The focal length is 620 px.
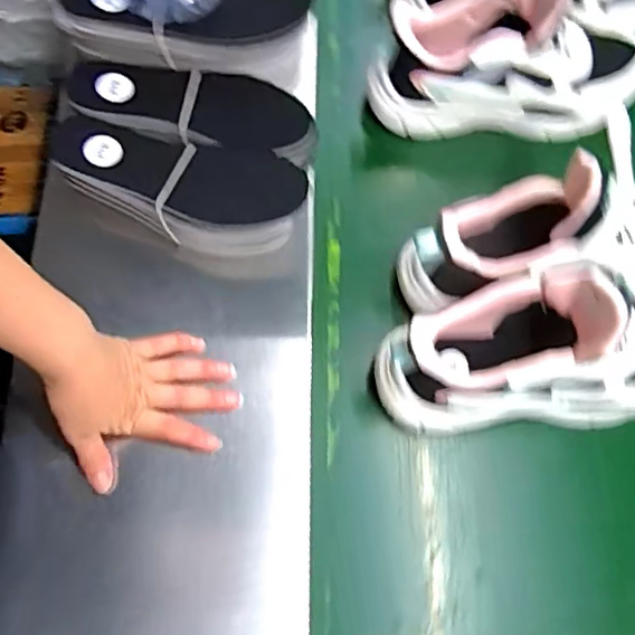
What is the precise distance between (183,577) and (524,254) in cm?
35.0

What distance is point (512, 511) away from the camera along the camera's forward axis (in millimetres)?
504

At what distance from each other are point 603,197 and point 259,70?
12.00 inches

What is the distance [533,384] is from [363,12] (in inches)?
18.69

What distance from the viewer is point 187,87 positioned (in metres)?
0.53

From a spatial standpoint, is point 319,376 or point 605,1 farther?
point 605,1

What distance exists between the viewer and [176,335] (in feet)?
1.64

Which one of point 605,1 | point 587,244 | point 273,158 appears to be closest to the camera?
point 587,244

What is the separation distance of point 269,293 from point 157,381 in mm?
128

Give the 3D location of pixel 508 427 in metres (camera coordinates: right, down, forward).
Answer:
(0.162, 0.091, 0.523)

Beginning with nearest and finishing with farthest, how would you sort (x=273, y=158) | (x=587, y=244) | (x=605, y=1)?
(x=587, y=244) → (x=273, y=158) → (x=605, y=1)

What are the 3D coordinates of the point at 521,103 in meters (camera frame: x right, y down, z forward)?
(0.193, -0.202, 0.571)

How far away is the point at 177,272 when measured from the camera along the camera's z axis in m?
0.56

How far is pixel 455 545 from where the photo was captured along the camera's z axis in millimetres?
494

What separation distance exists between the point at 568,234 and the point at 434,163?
0.21 m

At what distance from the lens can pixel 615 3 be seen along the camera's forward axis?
23.67 inches

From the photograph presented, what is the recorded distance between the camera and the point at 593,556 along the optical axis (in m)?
0.49

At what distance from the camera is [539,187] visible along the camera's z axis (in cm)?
47.5

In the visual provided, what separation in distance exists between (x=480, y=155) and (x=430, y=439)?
11.47 inches

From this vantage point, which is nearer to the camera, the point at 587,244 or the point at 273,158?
the point at 587,244

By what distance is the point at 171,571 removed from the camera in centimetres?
47.5

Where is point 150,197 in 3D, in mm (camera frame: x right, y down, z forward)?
(-132, -98, 500)
